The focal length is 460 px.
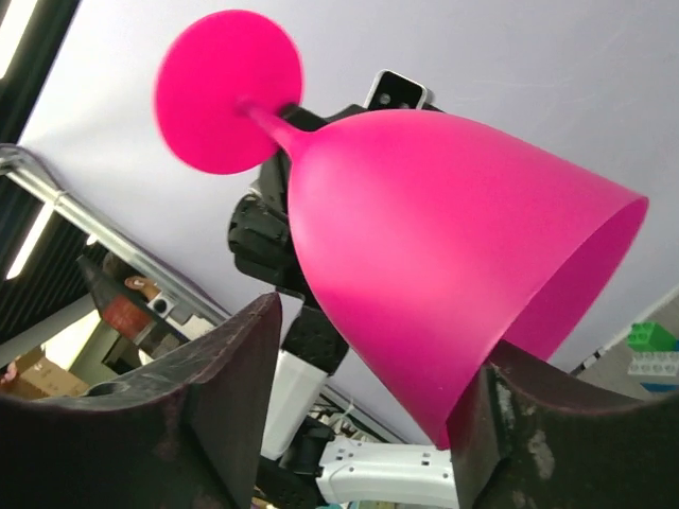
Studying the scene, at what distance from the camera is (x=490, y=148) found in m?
0.125

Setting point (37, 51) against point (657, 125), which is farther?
point (37, 51)

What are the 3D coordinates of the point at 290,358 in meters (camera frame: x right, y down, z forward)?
(-0.045, 0.098, 0.432)

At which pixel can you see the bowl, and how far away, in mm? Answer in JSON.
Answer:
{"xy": [442, 244], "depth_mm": 110}

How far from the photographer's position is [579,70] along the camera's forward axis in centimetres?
61.1

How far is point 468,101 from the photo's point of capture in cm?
65.0

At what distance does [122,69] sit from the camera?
0.721 m

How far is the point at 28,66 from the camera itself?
2463 millimetres

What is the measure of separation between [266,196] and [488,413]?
0.231 metres

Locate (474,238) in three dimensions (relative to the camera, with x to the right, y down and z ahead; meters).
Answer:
(0.032, -0.004, 0.107)

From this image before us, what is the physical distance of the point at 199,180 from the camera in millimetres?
762

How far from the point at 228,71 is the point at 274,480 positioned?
0.467 meters

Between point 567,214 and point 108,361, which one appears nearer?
point 567,214

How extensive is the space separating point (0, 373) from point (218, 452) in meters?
4.175

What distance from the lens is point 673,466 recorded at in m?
0.038

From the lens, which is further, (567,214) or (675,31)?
(675,31)

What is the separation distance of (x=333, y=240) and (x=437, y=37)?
0.596 meters

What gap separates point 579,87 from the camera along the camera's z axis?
0.618 m
